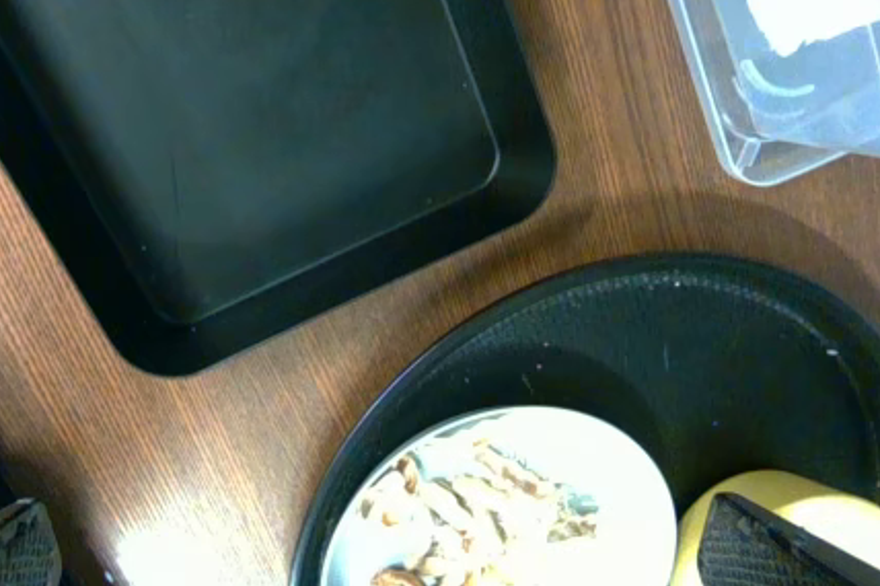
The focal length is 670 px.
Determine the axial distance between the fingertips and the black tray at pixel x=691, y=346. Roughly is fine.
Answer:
about 23 cm
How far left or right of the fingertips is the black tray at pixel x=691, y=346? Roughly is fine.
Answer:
right by 16 cm
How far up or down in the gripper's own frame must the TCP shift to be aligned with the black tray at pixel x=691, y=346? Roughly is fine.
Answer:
down by 10 cm
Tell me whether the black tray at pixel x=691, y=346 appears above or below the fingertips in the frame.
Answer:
above
